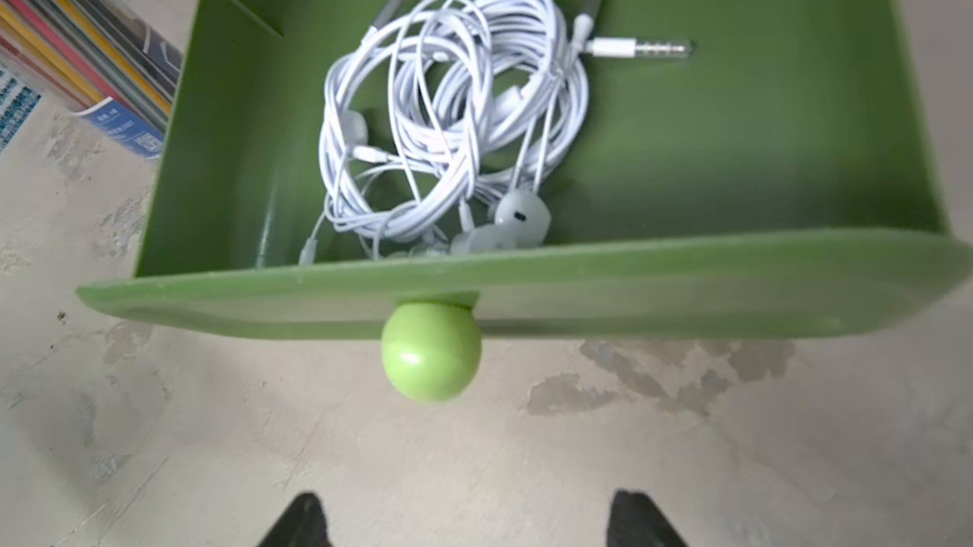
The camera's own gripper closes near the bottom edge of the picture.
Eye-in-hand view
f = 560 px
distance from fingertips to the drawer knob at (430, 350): 41 millimeters.
